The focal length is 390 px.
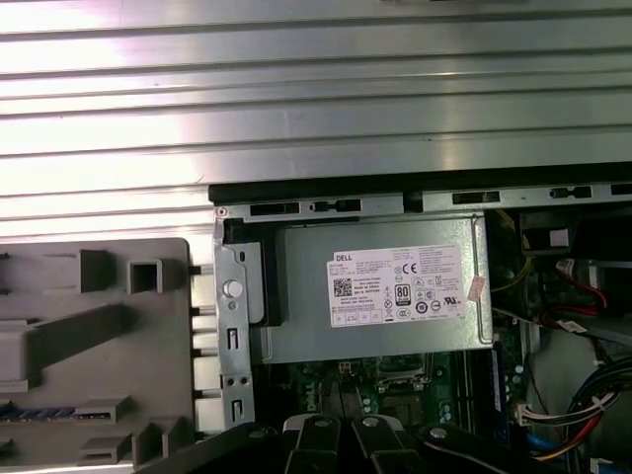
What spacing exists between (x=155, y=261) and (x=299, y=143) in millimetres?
174

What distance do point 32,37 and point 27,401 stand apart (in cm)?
35.6

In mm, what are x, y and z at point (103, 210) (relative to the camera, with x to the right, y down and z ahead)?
(-208, -31, 382)

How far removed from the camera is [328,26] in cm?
39.0

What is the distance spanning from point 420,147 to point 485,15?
0.153 m

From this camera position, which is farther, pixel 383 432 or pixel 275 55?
pixel 275 55

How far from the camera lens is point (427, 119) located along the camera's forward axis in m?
0.390

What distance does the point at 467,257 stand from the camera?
225 millimetres

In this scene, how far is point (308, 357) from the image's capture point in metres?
0.222

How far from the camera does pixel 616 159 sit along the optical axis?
1.276 feet

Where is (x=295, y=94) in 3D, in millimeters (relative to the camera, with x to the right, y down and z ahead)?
(-19, -147, 388)

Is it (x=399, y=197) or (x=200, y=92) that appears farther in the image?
(x=200, y=92)

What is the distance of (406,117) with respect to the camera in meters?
0.389

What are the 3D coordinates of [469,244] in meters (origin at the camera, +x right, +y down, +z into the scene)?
(0.090, 0.001, 0.226)

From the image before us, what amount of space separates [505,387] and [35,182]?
478 millimetres

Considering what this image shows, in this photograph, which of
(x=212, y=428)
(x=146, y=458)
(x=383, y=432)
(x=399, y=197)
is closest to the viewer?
(x=383, y=432)

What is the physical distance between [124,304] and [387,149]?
0.296 meters

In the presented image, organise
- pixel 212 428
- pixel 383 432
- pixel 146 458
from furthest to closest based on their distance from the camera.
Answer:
pixel 212 428 → pixel 146 458 → pixel 383 432

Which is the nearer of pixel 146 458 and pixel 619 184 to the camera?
pixel 619 184

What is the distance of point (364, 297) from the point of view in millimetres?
224

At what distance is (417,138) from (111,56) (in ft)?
1.036

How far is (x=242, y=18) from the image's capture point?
389 mm

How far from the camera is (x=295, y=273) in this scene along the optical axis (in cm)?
22.3
